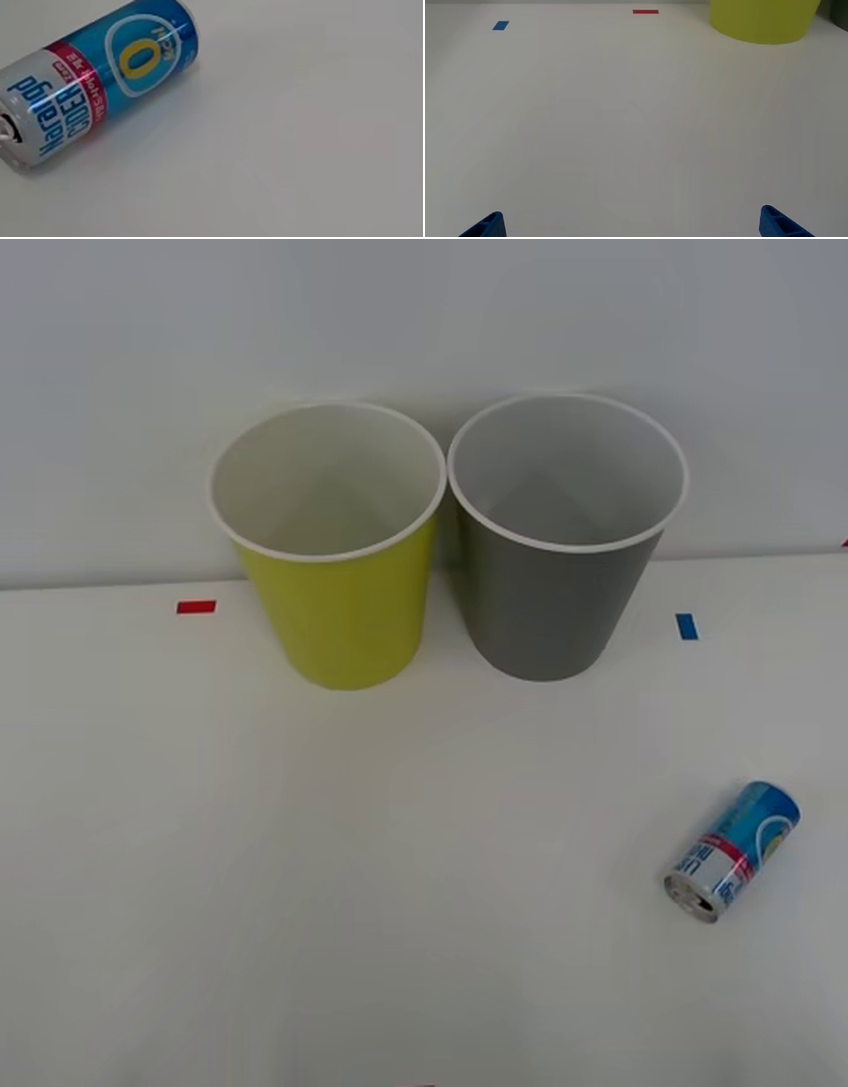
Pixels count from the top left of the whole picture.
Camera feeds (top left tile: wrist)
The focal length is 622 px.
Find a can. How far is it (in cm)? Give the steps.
Position in the image: (90, 76)
Edge pixels: (66, 37), (108, 120)
Span in the image = √((108 - 66)² + (120 - 37)²) = 93 px
Physical span ≈ 5.1 cm
Depth = focal length · physical span / span in the image = 622 · 5.1 / 93 = 34.1 cm
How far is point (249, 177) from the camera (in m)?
0.323
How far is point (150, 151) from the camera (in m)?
0.342
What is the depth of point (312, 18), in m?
0.449
